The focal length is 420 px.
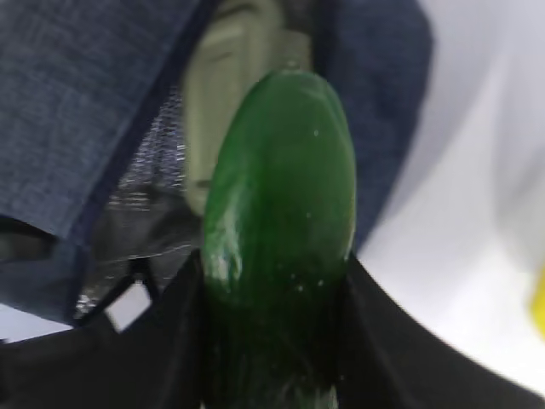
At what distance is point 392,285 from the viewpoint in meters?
0.263

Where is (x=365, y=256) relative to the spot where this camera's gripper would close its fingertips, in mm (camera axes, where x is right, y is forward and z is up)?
(62, 157, -19)

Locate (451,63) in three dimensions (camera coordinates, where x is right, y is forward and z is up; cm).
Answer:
(9.4, 22.4, 6.7)

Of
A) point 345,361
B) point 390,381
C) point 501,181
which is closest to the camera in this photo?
point 390,381

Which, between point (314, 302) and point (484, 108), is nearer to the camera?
point (314, 302)

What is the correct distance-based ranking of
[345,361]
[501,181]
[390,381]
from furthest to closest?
1. [501,181]
2. [345,361]
3. [390,381]

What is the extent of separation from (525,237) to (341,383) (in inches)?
6.20

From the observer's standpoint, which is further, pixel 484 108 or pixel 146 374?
pixel 484 108

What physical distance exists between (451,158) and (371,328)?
0.175m

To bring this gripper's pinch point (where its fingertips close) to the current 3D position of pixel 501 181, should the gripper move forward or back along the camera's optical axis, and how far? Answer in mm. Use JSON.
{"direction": "forward", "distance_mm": 88}

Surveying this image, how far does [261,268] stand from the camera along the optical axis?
0.086 meters

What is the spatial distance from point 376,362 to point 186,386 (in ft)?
0.103

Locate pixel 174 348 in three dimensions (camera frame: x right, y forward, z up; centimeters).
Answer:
(-1.7, 7.1, -2.7)

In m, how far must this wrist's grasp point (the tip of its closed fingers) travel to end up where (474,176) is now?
0.148

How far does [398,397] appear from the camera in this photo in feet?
0.184

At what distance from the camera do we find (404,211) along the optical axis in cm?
25.3

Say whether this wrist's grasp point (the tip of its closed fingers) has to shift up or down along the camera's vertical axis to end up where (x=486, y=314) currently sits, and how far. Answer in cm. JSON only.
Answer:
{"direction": "down", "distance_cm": 4.0}

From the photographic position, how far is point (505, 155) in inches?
8.18

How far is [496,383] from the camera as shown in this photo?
6.0 cm

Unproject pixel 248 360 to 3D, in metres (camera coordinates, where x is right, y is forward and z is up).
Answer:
(-0.006, 0.089, -0.036)

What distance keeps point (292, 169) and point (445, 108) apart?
174 millimetres

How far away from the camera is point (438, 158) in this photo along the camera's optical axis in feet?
0.767

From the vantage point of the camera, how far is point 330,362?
9.4 centimetres

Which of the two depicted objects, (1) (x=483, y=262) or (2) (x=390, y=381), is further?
(1) (x=483, y=262)

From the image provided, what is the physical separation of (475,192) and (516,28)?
0.082 metres

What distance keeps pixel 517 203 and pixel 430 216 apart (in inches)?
1.83

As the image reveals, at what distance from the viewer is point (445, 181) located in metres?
0.232
